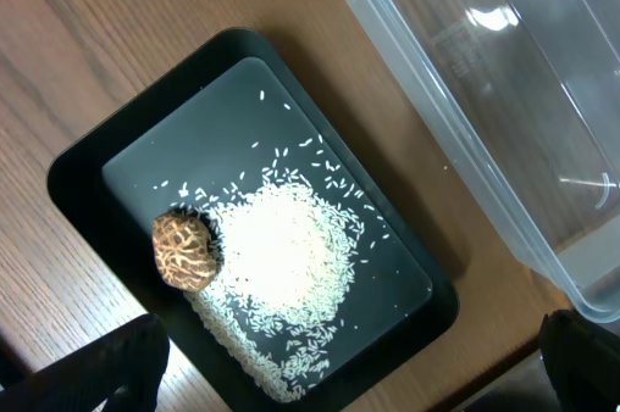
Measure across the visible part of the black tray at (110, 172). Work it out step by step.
Actual span ≈ 28.5 cm
Opposite edges: (140, 95), (365, 389)
Span in pixels = √((365 − 140)² + (389 − 95)²) = 370 px
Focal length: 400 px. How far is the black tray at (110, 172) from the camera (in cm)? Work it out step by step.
Depth = focal length × actual span ÷ span in pixels = 400 × 28.5 ÷ 370 = 30.8 cm
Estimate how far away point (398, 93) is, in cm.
32.4
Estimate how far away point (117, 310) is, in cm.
32.0
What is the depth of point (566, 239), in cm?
34.1
